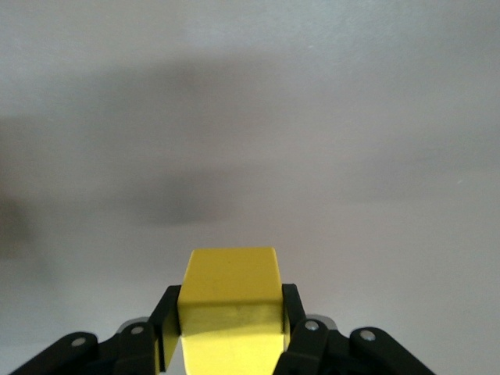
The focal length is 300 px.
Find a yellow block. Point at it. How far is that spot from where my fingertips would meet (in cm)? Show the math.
Where the fingertips would meet: at (231, 298), depth ≈ 16.4 cm
Yellow block: at (230, 304), depth ≈ 13.9 cm
Ahead = object depth − fingertip depth = 13.9 − 16.4 = -2.5 cm
Right of the fingertips ≈ 0.1 cm
Down from the fingertips ≈ -0.6 cm
Distance = √(ahead² + right² + down²) = √((-2.5)² + 0.1² + (-0.6)²) = 2.6 cm
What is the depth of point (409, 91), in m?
0.30
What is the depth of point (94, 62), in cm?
29.6
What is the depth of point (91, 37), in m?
0.29
